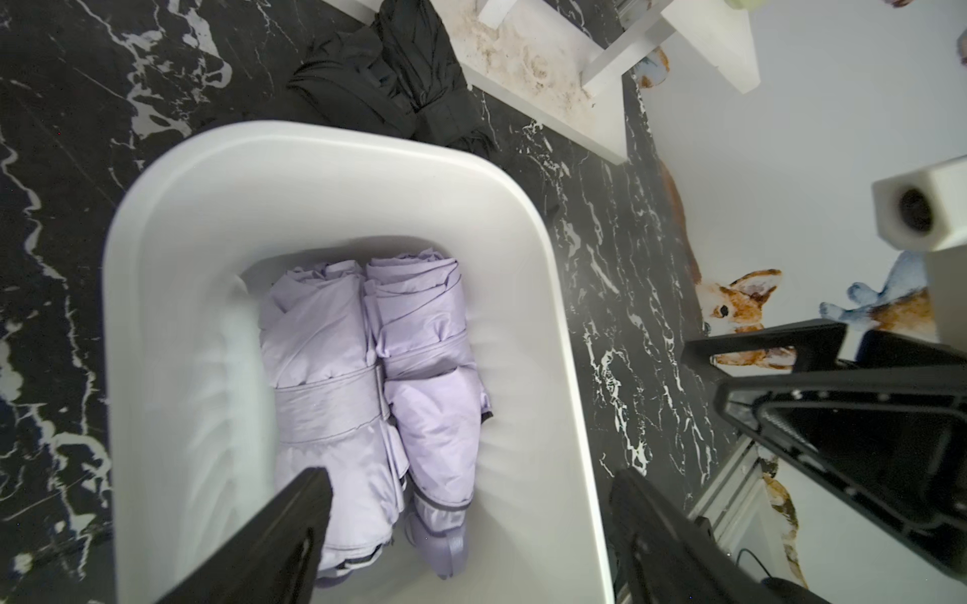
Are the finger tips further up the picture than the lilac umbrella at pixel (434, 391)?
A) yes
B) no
B
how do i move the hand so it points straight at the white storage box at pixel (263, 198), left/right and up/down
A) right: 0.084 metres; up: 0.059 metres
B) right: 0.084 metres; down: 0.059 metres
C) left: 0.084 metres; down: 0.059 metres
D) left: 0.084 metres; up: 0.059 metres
D
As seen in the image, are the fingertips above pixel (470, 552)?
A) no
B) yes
B
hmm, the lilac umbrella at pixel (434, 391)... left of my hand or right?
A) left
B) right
A
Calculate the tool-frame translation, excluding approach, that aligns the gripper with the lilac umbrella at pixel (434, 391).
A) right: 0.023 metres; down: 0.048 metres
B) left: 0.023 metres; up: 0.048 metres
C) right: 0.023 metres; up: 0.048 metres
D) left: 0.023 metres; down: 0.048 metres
D
